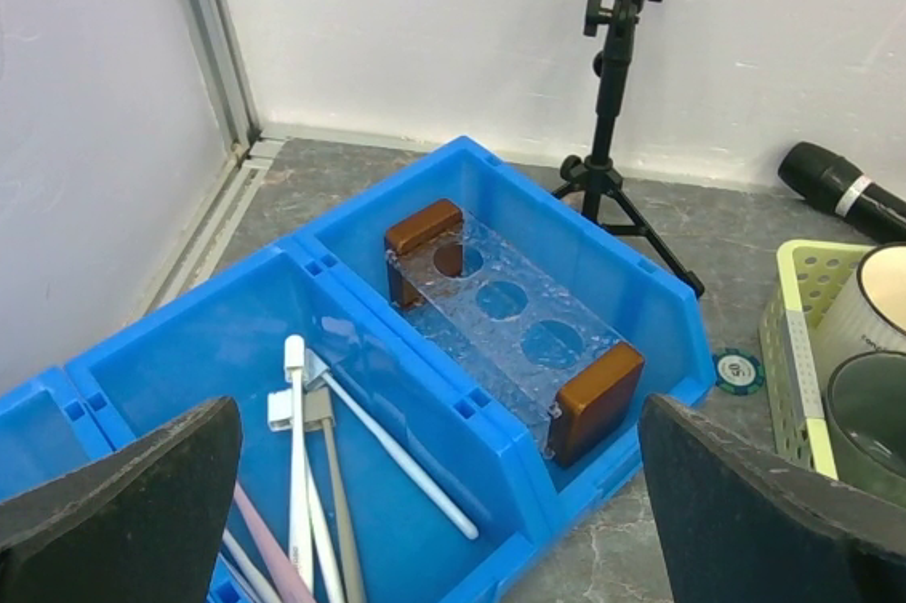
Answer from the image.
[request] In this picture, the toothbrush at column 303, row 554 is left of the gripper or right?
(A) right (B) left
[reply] B
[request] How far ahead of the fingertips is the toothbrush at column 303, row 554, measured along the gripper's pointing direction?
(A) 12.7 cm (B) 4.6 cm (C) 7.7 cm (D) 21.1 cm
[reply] C
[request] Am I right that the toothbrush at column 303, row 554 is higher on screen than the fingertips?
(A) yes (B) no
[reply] B
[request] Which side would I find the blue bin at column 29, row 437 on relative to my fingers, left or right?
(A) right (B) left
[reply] B
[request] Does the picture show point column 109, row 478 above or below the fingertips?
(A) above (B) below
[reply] B
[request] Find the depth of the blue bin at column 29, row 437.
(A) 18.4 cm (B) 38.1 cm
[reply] B
